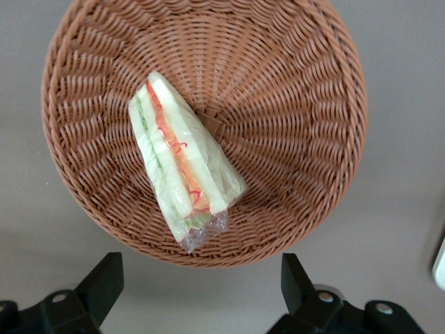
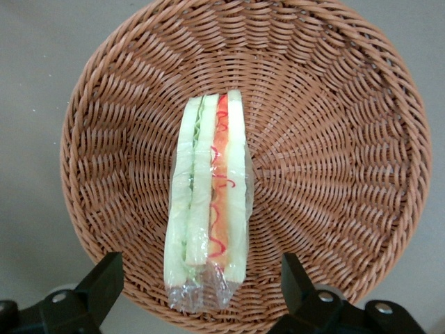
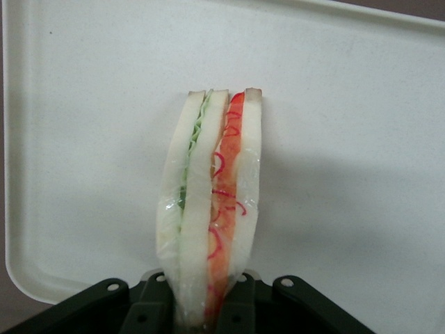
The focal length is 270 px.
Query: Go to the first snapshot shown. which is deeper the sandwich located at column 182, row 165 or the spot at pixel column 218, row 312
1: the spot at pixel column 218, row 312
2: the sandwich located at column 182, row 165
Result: 1
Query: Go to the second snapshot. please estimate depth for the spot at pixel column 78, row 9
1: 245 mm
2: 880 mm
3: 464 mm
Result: 1
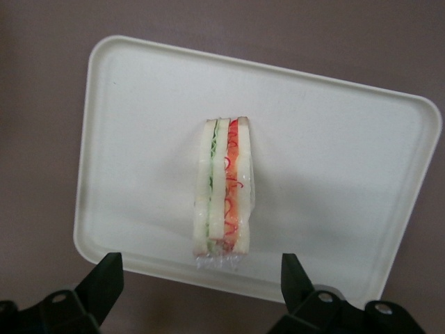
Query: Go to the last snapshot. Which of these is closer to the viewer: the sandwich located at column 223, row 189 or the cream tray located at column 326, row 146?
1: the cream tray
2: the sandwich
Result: 2
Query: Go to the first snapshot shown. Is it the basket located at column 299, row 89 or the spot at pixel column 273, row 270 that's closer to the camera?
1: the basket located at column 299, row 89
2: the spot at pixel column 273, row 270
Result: 1
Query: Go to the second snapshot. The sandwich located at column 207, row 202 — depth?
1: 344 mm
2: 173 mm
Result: 2
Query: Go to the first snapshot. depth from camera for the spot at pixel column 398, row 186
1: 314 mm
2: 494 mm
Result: 1
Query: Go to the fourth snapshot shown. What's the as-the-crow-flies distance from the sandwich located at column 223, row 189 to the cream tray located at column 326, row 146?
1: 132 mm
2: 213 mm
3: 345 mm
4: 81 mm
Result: 1
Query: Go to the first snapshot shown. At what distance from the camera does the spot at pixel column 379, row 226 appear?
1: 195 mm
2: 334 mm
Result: 2
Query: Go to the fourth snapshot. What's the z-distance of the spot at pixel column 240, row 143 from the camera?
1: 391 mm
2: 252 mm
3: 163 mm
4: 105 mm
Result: 2
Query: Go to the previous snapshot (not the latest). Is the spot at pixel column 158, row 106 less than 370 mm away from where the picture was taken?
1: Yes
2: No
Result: 1
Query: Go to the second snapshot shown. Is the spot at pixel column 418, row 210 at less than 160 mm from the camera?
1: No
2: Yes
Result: 1
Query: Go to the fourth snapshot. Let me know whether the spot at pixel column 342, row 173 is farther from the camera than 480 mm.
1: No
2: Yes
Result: 1
